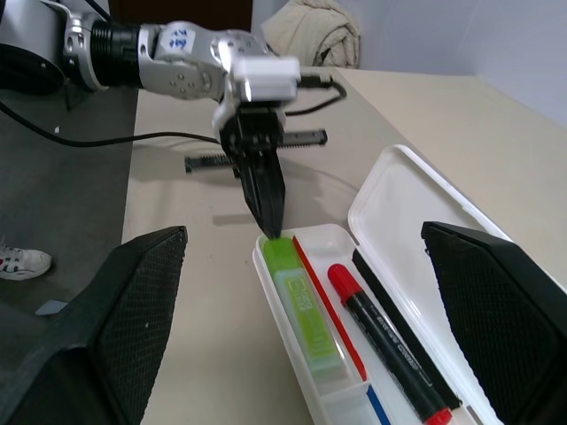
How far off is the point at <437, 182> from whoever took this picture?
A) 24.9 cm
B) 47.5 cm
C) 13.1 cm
A
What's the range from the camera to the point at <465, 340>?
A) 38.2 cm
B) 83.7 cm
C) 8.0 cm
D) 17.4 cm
C
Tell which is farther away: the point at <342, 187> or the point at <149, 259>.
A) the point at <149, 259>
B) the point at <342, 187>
B
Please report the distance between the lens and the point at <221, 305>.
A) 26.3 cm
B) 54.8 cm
A
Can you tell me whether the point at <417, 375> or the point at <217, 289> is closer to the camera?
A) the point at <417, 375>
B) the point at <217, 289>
A
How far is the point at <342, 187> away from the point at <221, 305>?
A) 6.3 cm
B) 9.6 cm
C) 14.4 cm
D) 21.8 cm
D
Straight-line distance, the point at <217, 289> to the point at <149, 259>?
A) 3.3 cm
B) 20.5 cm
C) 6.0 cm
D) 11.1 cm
B
